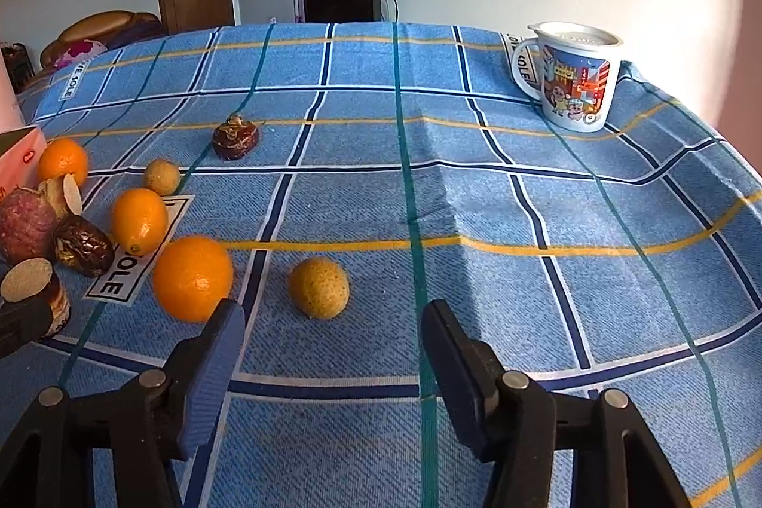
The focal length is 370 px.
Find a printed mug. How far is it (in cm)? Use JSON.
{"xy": [577, 75], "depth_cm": 26.8}
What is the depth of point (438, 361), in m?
0.092
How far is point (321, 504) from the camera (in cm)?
9.1
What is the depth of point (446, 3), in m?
1.274
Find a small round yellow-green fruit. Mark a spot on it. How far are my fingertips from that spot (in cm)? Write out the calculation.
Where the fingertips would meet: at (333, 312), depth ≈ 12.9 cm
Small round yellow-green fruit: at (318, 283), depth ≈ 14.7 cm
Ahead = object depth − fingertip depth = 14.7 − 12.9 = 1.8 cm
Right of the fingertips ≈ -0.6 cm
Down from the fingertips ≈ -0.7 cm
Total distance = √(ahead² + right² + down²) = √(1.8² + (-0.6)² + (-0.7)²) = 2.0 cm
